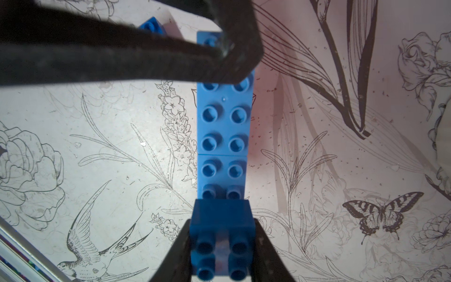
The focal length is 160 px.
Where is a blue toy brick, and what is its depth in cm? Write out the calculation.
Pixel: (221, 170)
Edge pixels: (198, 176), (245, 177)
Size in the image = √((245 − 198)² + (177 − 176)²) = 47 px
Physical size ≈ 3.0 cm
Depth = focal length × physical size / size in the image = 160 × 3.0 / 47 = 10.2 cm
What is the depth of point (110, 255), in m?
0.22
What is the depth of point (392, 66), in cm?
15.5
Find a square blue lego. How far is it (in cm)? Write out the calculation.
Pixel: (223, 223)
Edge pixels: (190, 239), (254, 239)
Size in the image = 254 − 190 = 64 px
Physical size ≈ 3.1 cm
Depth = focal length × physical size / size in the image = 160 × 3.1 / 64 = 7.8 cm
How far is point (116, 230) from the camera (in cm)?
20.8
